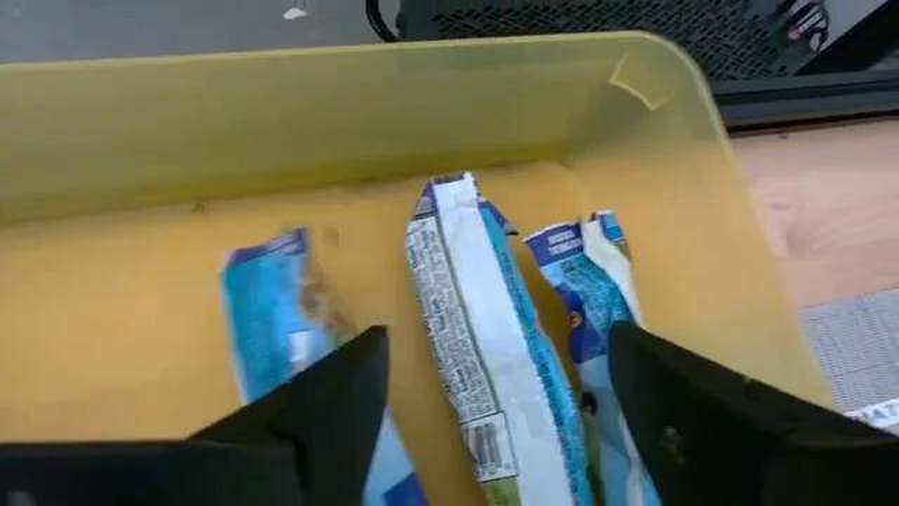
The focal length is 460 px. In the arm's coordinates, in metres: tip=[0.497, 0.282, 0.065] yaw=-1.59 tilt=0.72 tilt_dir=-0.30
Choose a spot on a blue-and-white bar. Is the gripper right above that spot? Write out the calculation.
Blue-and-white bar: pixel (478, 338)
Where the gripper would land: (462, 354)
Gap right in the image ≈ 0.004 m
Gap up in the image ≈ 0.005 m
Image right, in the arm's axes = (cos(yaw), sin(yaw)) = (cos(-1.59), sin(-1.59)) = (-0.019, -1.000)
Image up, in the arm's axes = (-sin(yaw), cos(yaw)) = (1.000, -0.019)
Move = gap right × image right + gap up × image up = 0.004 × (-0.019, -1.000) + 0.005 × (1.000, -0.019) = (0.005, -0.004) m
Goal = tip + move = (0.497, 0.282) + (0.005, -0.004) = (0.502, 0.278) m
Distance to move = √(0.005² + (-0.004)²) = 0.006 m
Lined up (within 0.02 m)? 0.006 < 0.02, so yes
